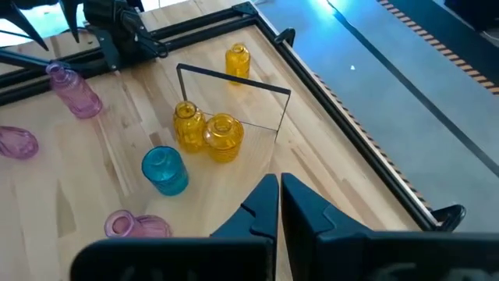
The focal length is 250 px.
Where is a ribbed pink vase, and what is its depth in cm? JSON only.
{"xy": [18, 140], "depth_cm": 48.2}
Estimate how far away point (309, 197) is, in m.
0.08
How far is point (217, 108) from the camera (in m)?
0.61
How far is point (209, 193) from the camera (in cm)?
47.3
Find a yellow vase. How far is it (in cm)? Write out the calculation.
Location: (189, 122)
Endpoints: (175, 128), (205, 125)
Size in pixels = √((205 - 175)² + (128 - 125)²) = 30 px
Actual size ≈ 5.2 cm
Distance = focal length × actual size / size in pixels = 250 × 5.2 / 30 = 43.3 cm
